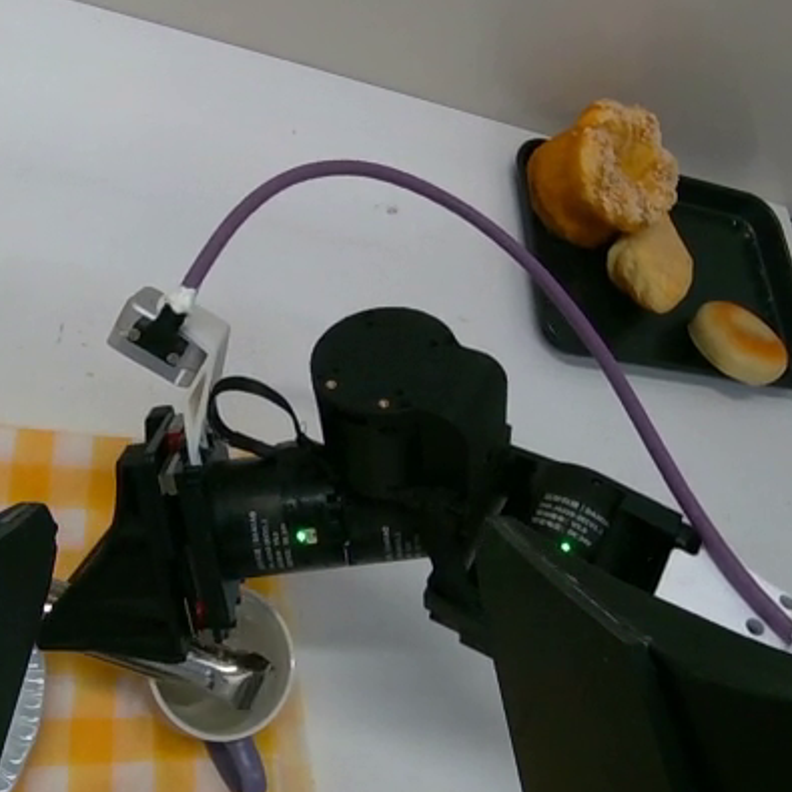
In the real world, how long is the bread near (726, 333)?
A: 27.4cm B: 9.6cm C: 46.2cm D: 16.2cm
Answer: B: 9.6cm
